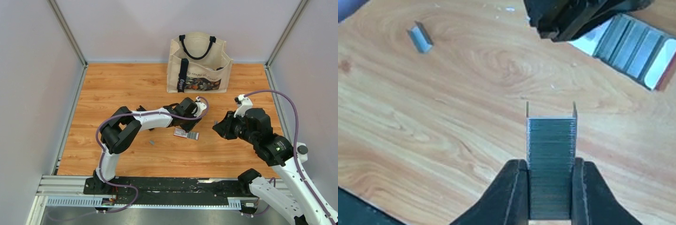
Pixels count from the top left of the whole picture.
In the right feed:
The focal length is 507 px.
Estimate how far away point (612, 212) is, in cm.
9.9
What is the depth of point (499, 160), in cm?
42.0
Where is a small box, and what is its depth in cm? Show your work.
Pixel: (639, 51)
Edges: (615, 70), (643, 22)
Size in pixels = √((643 - 615)² + (70 - 22)²) = 56 px
True size ≈ 4.0 cm
Distance = focal length × true size / size in pixels = 507 × 4.0 / 56 = 36.2 cm
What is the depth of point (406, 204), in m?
0.463
